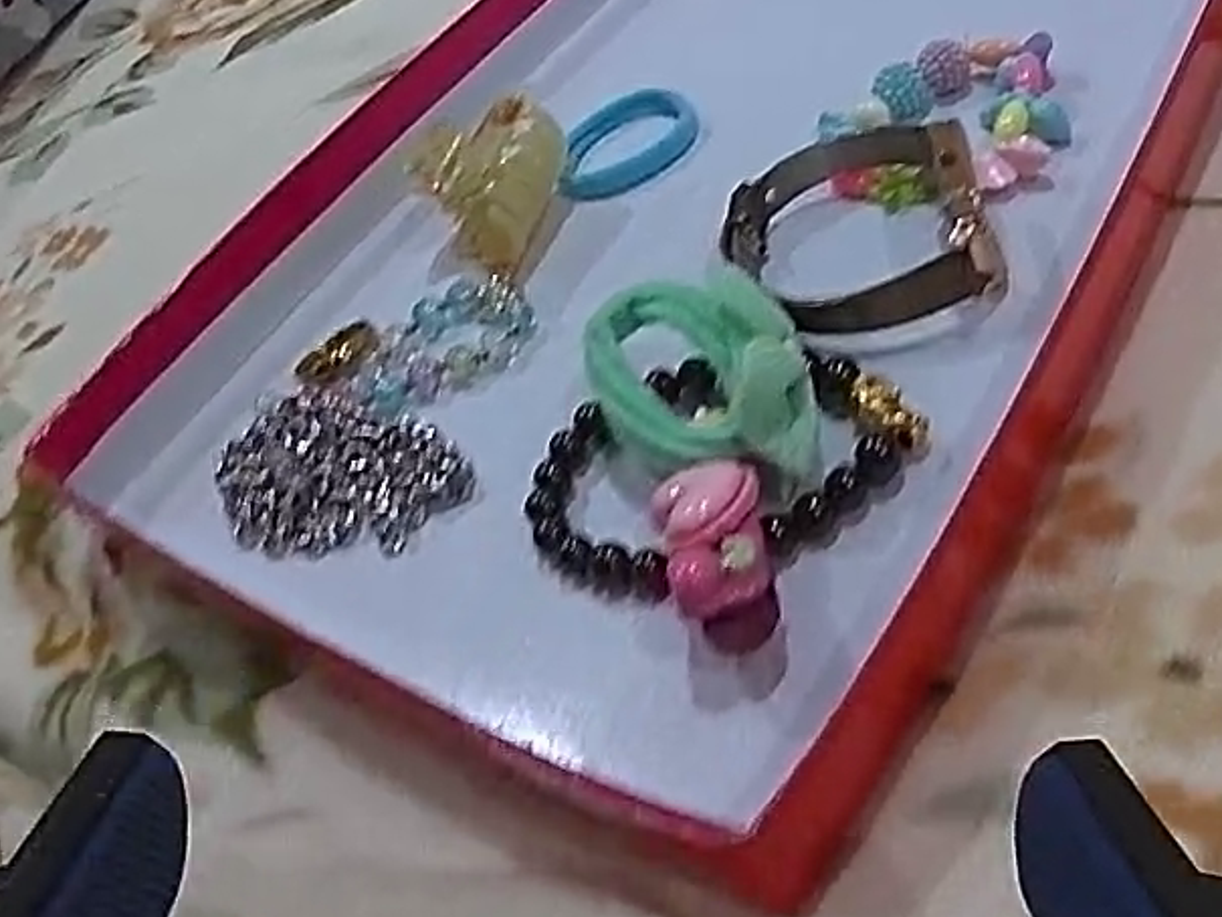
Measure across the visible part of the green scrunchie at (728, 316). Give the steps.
Real size ~ 3.9 cm
Edges: (603, 413), (808, 367)
Size in the image = sqrt((808 - 603)**2 + (413 - 367)**2) = 210 px
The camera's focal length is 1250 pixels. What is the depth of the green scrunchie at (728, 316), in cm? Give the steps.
Depth = focal length * real size / size in the image = 1250 * 3.9 / 210 = 23.2 cm
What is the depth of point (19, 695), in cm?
29.3
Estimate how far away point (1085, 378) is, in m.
0.21
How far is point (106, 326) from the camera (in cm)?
41.2
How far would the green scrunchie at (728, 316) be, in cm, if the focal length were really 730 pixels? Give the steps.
Depth = focal length * real size / size in the image = 730 * 3.9 / 210 = 13.6 cm
